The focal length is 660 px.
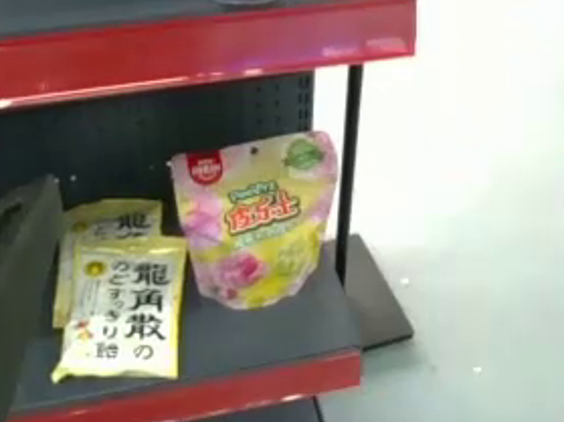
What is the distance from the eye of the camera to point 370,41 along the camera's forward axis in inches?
17.36

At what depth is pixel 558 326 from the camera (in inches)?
56.16

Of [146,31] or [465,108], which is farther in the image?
[465,108]

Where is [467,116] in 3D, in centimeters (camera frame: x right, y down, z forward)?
(52.9, -26.6, 190.2)

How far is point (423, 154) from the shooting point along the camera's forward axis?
5.865ft

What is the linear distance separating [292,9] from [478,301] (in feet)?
3.832

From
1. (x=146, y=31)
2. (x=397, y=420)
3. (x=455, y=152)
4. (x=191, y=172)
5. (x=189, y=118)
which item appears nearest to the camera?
(x=146, y=31)

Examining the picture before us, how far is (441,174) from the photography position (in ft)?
5.695

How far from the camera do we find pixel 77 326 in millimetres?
723

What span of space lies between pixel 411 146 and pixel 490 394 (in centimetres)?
73.4

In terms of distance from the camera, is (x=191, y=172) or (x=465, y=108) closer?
(x=191, y=172)

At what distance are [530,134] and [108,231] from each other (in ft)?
4.603

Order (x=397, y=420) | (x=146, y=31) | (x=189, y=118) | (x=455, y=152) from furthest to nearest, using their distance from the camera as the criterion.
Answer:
(x=455, y=152), (x=397, y=420), (x=189, y=118), (x=146, y=31)

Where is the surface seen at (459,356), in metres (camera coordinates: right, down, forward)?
(0.364, 0.300, 1.360)

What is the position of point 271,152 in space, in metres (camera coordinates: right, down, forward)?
(-0.009, -0.058, 0.672)

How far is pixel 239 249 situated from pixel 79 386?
222mm

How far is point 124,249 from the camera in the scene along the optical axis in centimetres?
80.4

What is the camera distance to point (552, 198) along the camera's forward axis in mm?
1697

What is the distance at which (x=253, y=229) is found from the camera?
2.317 feet

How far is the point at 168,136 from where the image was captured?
0.853 meters

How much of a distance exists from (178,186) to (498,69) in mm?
1643

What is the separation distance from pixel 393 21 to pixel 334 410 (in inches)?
37.91

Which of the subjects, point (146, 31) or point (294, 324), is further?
point (294, 324)
